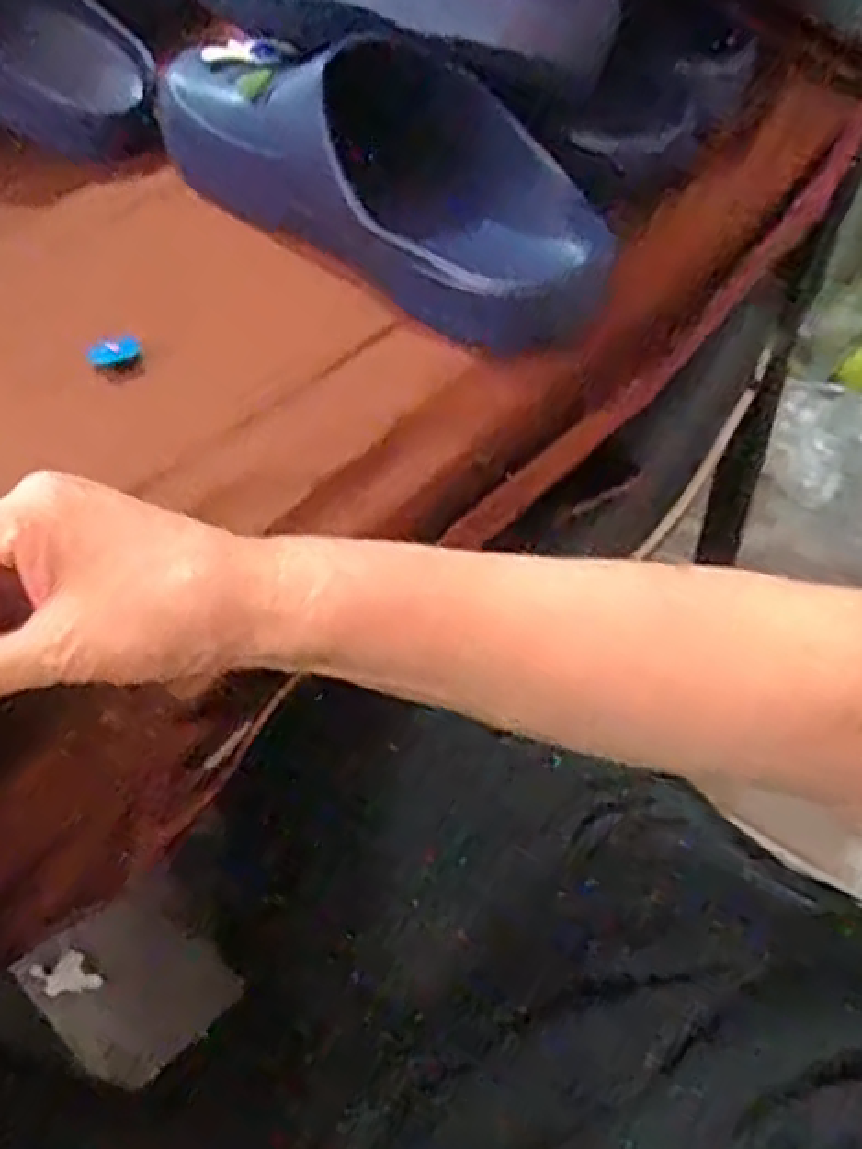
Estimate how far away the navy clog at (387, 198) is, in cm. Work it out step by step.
Edges: (181, 53), (604, 298)
Physical size ≈ 25.5 cm
Apparent size = √((604 - 181)² + (298 - 53)²) = 489 px
Focal length ≈ 1070 px
Distance = focal length · physical size / apparent size = 1070 · 25.5 / 489 = 55.8 cm
